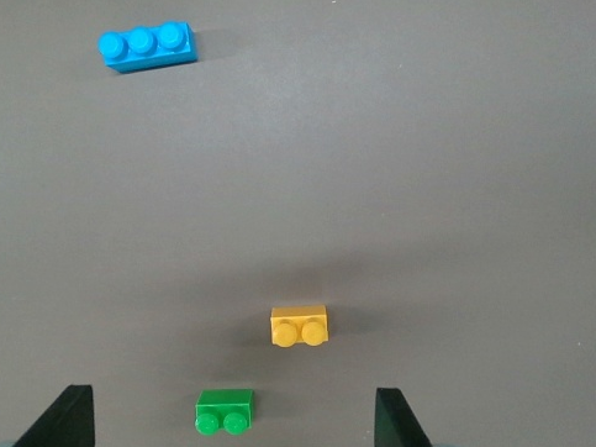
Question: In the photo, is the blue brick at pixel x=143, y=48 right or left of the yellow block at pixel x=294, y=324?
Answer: left

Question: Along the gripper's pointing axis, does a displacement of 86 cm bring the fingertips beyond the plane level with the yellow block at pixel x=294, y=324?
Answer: yes

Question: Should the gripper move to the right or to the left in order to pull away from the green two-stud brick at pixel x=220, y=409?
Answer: right

